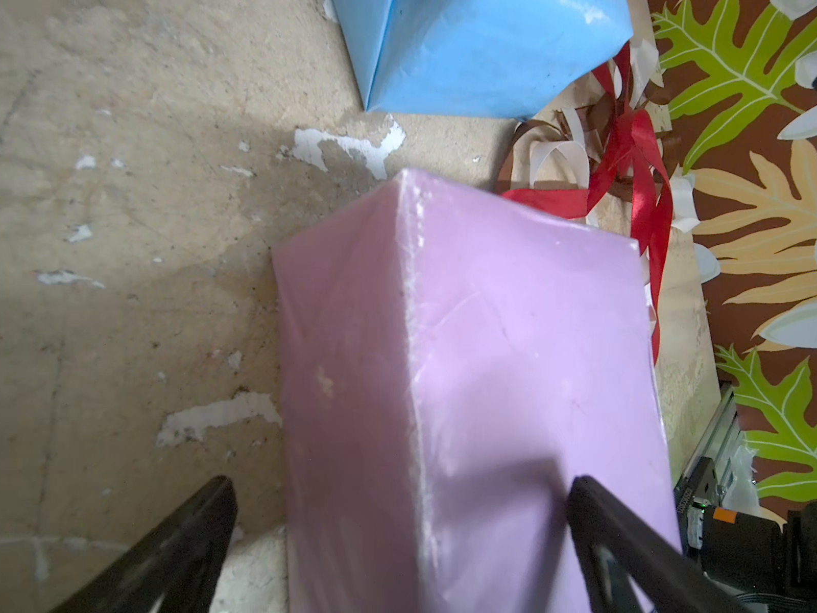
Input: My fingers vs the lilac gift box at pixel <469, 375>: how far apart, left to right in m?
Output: right: 0.014
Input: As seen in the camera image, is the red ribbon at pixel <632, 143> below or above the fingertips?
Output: Above.
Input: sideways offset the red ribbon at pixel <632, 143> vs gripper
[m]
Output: right: 0.190
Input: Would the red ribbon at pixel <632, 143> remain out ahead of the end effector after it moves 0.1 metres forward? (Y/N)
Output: Y.
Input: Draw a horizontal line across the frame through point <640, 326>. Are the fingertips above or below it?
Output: Below.
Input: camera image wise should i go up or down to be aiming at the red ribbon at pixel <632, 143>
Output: up
